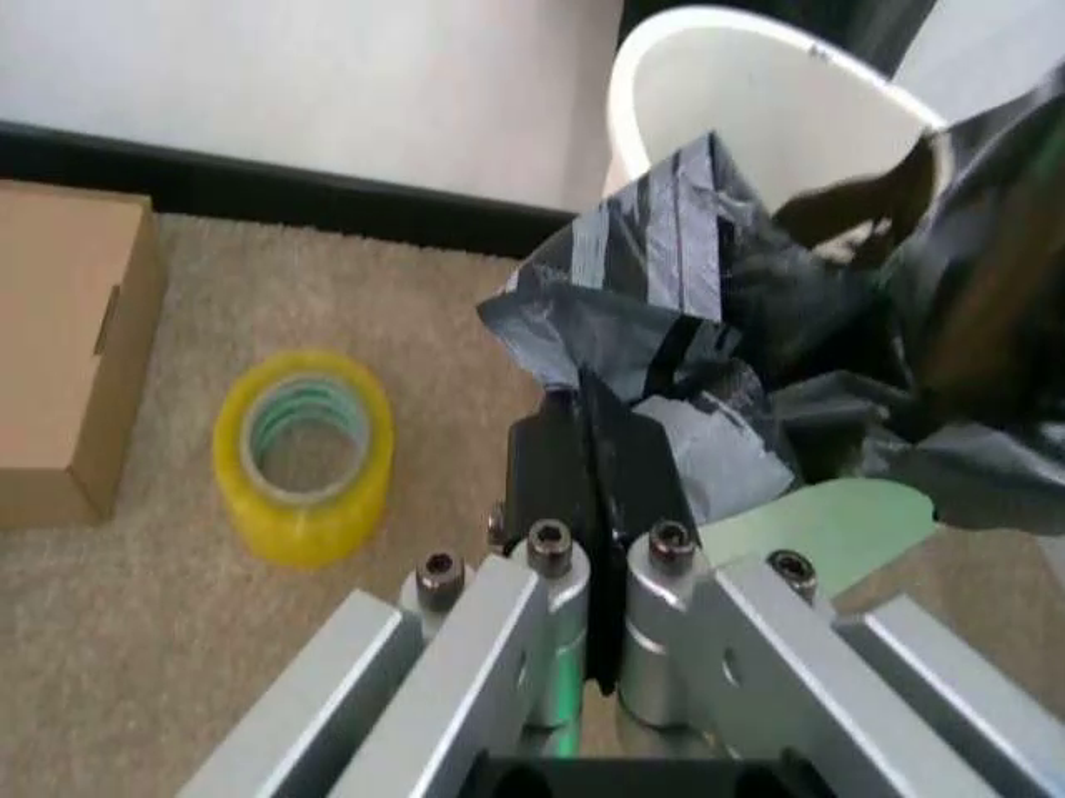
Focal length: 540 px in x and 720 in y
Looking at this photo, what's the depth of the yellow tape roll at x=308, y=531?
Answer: approx. 35.7 cm
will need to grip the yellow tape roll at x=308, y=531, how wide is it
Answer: approx. 11.6 cm
